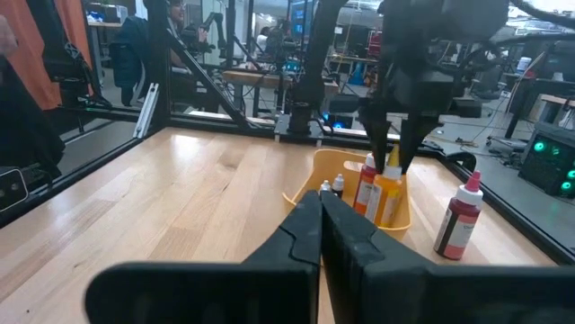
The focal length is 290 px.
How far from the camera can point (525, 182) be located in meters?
3.008

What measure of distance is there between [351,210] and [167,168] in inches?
20.12

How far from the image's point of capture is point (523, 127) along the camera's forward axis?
11.890 feet

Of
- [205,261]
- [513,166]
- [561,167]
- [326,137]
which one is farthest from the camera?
[513,166]

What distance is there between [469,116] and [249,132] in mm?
527

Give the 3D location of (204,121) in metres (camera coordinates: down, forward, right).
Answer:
(-0.106, 0.785, -0.218)

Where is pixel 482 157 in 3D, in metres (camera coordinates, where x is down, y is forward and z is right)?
(-0.045, 3.652, 2.471)

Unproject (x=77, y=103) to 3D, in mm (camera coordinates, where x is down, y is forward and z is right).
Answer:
(-152, 779, -559)

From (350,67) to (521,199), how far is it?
2.288 meters

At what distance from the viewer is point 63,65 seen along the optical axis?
72.5cm

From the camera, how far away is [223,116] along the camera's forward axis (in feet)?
2.721

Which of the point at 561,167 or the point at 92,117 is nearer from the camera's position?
the point at 92,117

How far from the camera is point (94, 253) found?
0.324 m

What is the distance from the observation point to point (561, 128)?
2.907 m

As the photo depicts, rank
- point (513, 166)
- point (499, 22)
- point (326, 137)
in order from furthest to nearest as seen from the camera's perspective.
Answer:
1. point (513, 166)
2. point (326, 137)
3. point (499, 22)

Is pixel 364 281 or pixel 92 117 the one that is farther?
pixel 92 117

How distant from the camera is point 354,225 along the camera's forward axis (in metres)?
0.077

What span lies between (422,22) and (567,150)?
11.421ft

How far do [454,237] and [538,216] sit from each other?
271.8 cm

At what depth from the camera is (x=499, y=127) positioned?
3828mm

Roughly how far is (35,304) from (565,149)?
3790mm

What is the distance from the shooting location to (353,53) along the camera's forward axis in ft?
12.114

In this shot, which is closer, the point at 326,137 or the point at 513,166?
the point at 326,137
